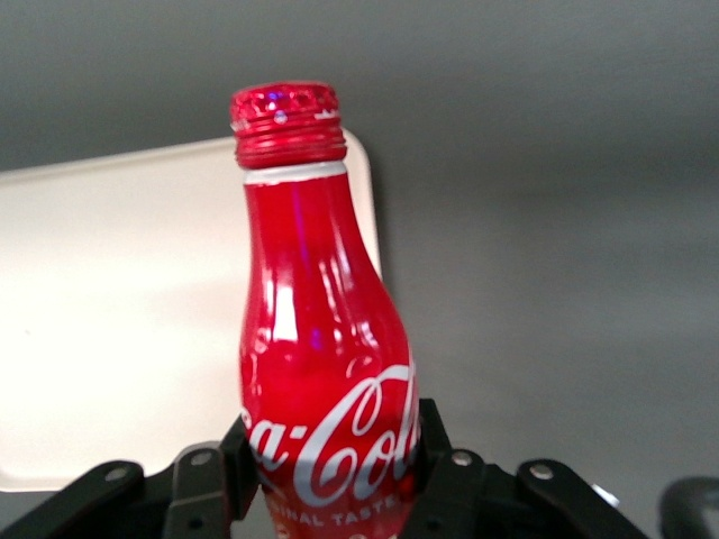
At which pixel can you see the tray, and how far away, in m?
[124, 326], 0.344 m

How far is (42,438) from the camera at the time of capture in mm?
365

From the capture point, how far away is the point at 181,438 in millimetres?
335

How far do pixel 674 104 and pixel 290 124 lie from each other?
284 mm

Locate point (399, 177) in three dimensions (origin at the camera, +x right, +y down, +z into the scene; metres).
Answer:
(0.025, -0.065, 0.307)

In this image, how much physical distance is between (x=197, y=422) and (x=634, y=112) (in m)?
0.38

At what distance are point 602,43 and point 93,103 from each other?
369mm

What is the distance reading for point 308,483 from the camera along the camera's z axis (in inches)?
4.56

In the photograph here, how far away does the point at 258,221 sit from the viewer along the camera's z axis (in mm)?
109

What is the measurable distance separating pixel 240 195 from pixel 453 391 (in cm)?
21.1

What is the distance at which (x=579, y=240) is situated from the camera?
11.38 inches

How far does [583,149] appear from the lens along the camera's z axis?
28.4 cm

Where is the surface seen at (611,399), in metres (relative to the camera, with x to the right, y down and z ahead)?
(0.169, 0.088, 0.294)

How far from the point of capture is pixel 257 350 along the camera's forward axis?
0.372 feet

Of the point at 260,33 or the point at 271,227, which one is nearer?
the point at 271,227

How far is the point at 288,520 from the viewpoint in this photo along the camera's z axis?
4.84 inches

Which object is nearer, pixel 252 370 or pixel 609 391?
pixel 252 370

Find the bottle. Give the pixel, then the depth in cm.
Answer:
(316, 371), 10.9 cm

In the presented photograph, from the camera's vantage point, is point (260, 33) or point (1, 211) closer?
point (260, 33)
